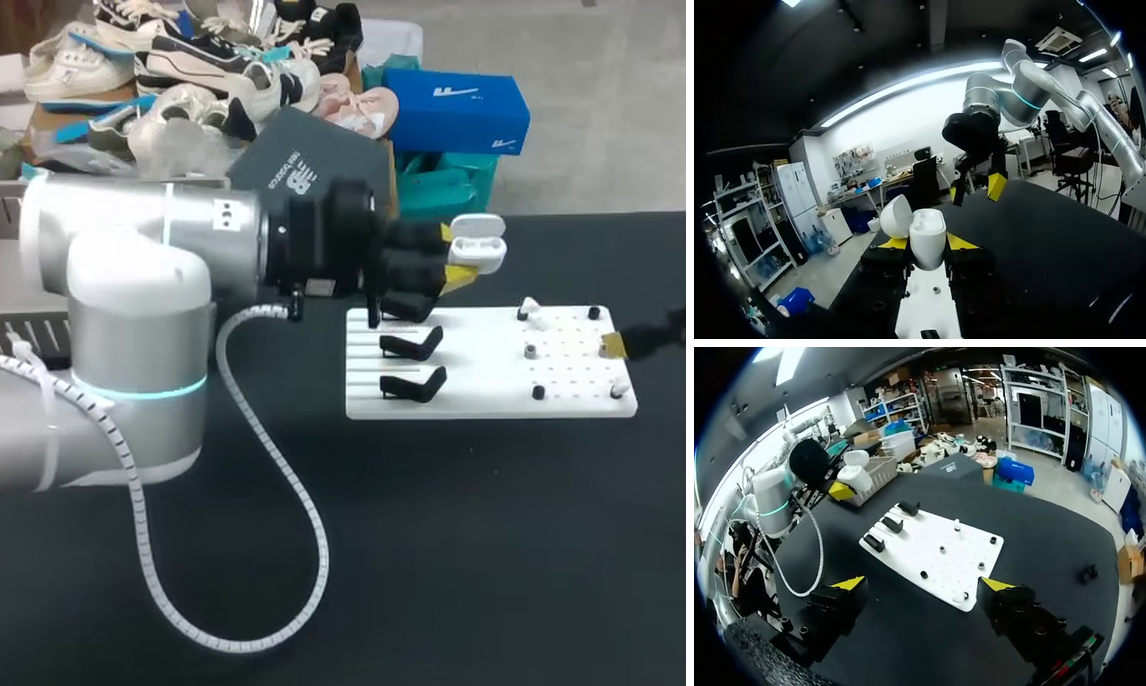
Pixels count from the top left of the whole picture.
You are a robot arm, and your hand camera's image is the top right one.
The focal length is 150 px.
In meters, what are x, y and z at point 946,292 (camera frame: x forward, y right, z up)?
(0.208, 0.030, -0.204)

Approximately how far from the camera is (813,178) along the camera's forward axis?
2671 mm

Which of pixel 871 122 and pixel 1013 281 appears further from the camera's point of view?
pixel 871 122

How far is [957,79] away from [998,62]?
1.04 meters

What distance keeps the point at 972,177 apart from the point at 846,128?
10.213ft

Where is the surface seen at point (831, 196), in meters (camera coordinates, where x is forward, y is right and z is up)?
(2.743, -2.180, -0.398)

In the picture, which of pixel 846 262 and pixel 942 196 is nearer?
pixel 846 262

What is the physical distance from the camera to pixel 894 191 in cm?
260.1

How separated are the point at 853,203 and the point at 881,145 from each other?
1.48m

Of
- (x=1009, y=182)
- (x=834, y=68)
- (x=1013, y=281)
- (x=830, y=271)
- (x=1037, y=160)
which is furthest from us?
(x=1037, y=160)

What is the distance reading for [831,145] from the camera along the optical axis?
3.18 m

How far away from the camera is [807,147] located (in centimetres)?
263.8

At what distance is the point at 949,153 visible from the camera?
3049 mm

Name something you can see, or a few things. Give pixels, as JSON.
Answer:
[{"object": "white earbud case", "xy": [927, 234]}]

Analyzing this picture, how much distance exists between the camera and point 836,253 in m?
1.88

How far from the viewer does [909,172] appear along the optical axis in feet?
8.88

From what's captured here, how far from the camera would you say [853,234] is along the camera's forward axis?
8.464 ft

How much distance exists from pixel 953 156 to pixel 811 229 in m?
3.40
